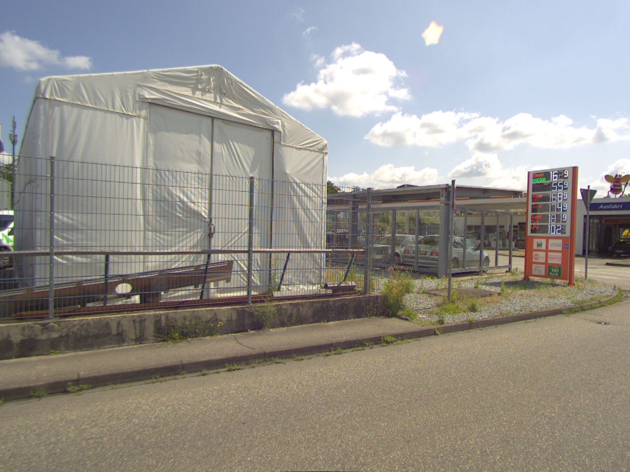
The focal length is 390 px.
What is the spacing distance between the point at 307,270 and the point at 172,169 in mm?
3426

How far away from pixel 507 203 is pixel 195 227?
4693cm

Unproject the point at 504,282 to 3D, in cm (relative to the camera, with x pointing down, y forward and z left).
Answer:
(134, 1165, -574)

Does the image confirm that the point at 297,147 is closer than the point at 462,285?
Yes

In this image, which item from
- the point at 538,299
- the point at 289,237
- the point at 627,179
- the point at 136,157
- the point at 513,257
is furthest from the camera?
the point at 627,179

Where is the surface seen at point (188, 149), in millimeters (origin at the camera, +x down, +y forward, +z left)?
(-1351, 6352, 2056)

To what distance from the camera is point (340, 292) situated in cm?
698

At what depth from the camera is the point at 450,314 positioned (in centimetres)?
712

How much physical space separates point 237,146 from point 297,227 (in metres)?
1.90

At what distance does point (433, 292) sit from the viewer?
871cm

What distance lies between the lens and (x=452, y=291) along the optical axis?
26.6 feet

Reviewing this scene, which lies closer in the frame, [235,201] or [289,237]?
[235,201]

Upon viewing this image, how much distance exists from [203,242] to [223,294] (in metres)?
0.91

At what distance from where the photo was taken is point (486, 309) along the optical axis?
771 centimetres

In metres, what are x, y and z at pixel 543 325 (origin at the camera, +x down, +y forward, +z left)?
(1.55, 6.89, -4.11)

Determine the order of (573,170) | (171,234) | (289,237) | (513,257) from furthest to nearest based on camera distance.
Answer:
(513,257)
(573,170)
(289,237)
(171,234)

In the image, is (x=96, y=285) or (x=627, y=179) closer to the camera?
(x=96, y=285)

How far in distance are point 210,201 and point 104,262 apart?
1.91 meters

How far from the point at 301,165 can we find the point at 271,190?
2.79 ft

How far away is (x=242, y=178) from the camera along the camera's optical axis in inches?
275

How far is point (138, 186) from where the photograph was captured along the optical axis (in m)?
5.88

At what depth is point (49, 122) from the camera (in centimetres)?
510

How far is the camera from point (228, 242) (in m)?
6.82
